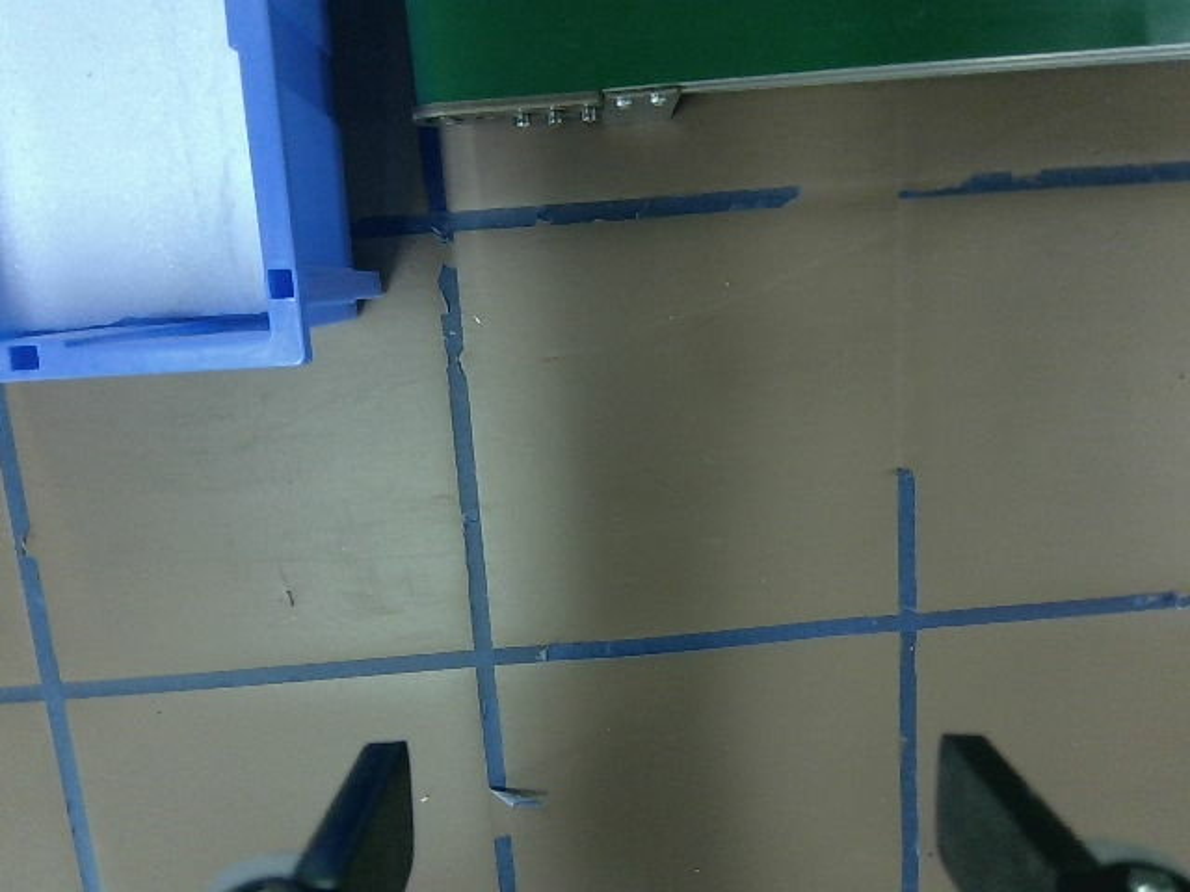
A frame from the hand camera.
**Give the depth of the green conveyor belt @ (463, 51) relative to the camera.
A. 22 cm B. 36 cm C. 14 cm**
B

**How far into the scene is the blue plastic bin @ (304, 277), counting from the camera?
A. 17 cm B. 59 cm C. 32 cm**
C

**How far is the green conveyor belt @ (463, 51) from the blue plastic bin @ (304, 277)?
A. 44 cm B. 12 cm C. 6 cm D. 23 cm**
B

